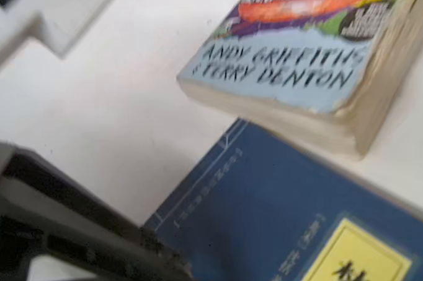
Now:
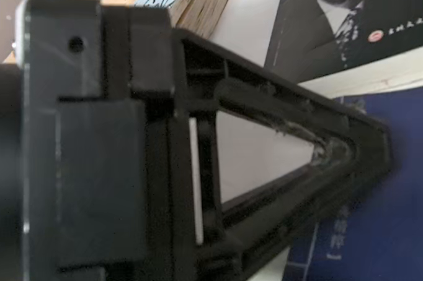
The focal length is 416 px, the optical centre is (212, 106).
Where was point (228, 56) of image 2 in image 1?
moved
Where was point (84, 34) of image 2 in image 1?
moved
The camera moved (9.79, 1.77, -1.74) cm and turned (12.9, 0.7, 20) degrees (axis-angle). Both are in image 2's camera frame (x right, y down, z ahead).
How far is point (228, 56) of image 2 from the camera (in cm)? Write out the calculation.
Same point in image 1: it moved, so can't triangulate
Depth ~ 11.1 cm
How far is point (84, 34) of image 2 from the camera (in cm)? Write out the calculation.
Same point in image 1: it moved, so can't triangulate
Depth ~ 8.8 cm
